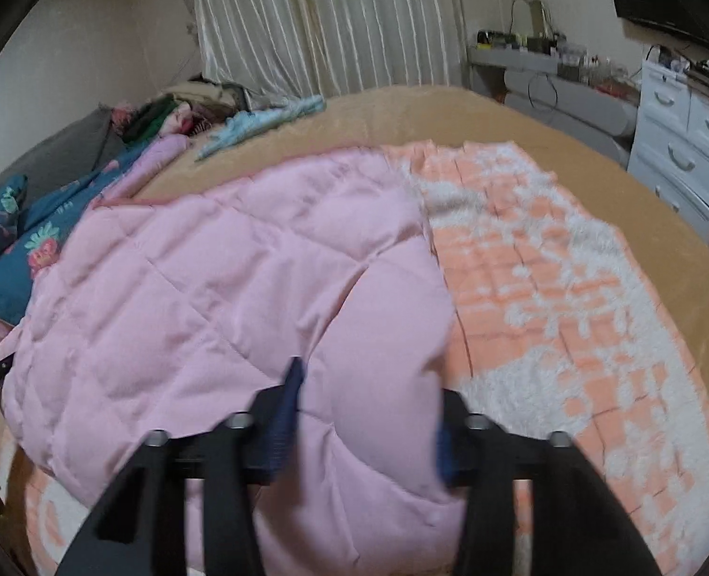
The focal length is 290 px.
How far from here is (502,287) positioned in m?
0.22

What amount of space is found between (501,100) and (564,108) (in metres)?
1.09

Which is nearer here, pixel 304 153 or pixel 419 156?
pixel 419 156

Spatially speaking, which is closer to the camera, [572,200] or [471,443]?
[471,443]

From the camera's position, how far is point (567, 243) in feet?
0.78

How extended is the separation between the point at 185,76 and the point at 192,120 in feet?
2.84

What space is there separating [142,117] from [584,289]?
7.734ft

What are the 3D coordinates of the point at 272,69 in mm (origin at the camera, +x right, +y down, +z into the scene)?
(-702, -1862, 1882)

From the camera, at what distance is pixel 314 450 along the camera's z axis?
97 mm

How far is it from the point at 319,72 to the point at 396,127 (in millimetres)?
2000

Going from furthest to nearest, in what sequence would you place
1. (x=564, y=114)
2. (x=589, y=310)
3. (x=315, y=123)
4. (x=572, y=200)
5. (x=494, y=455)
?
(x=564, y=114) → (x=315, y=123) → (x=572, y=200) → (x=589, y=310) → (x=494, y=455)

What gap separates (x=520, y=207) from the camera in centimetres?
28.3

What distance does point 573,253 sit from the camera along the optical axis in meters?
0.23

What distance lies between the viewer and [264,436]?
0.07 metres

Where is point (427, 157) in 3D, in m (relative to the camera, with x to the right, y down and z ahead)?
(0.113, -0.205, 0.412)

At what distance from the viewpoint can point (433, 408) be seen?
93mm

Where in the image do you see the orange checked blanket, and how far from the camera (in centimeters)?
(574, 324), 17.7 centimeters

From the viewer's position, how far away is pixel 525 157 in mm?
388
